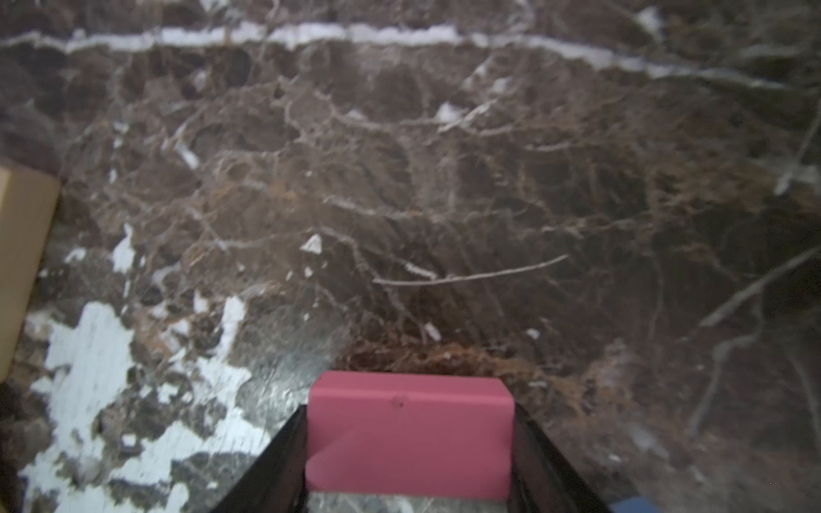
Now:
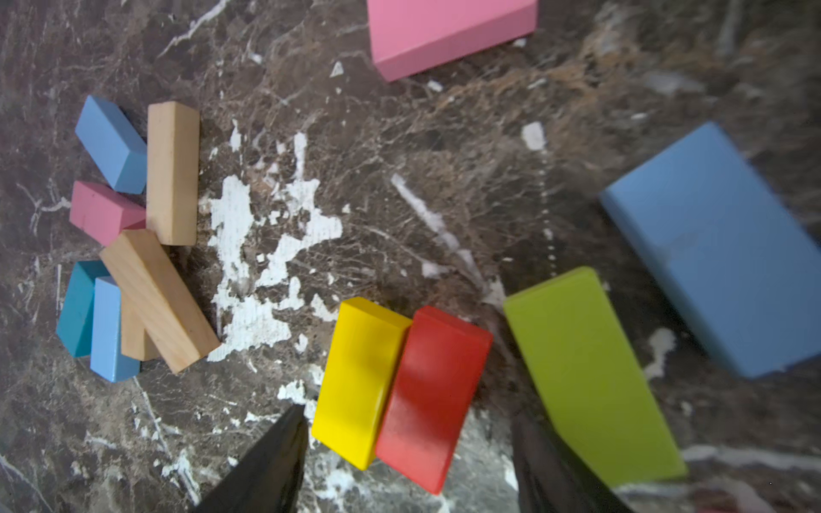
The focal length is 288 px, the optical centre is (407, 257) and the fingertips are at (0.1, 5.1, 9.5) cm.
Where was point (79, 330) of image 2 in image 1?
out of view
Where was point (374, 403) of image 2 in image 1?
out of view
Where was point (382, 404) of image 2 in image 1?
out of view
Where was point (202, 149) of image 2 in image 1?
[54, 239]
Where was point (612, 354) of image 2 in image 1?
out of view
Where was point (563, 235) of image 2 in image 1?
out of view
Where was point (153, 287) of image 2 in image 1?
out of view
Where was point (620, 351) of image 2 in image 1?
out of view
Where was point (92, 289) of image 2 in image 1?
out of view
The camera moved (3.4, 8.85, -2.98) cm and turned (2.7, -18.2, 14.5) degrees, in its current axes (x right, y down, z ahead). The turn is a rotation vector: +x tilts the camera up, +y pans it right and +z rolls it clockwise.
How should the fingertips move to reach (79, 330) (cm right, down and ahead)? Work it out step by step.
Match in image 1: out of view, so can't triangulate
Depth ≈ 20.2 cm
Right of the camera ≈ -23.1 cm
Down from the camera ≈ 4.8 cm
From the fingertips = (right, down, depth) - fingertips = (-23.1, 4.8, 20.2) - (0.1, 5.1, 9.5) = (-23.2, -0.3, 10.7) cm
Between the fingers? no
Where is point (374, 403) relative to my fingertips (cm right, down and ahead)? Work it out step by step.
Match in image 1: out of view, so can't triangulate
Depth ≈ 11.7 cm
Right of the camera ≈ -1.3 cm
Down from the camera ≈ 5.5 cm
From the fingertips = (right, down, depth) - fingertips = (-1.3, 5.5, 11.7) - (0.1, 5.1, 9.5) = (-1.4, 0.4, 2.2) cm
Between the fingers? no
